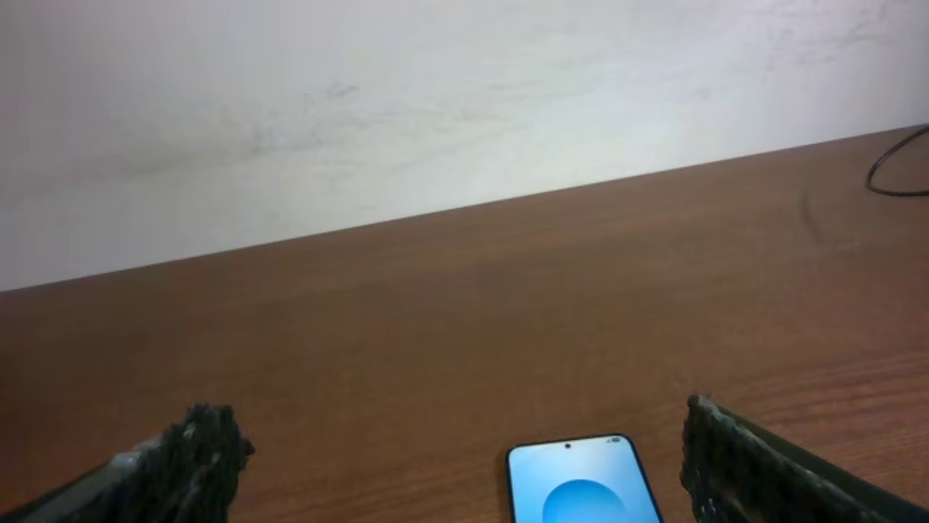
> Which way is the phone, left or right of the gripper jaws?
right
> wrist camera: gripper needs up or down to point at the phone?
down
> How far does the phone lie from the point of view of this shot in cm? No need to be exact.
26
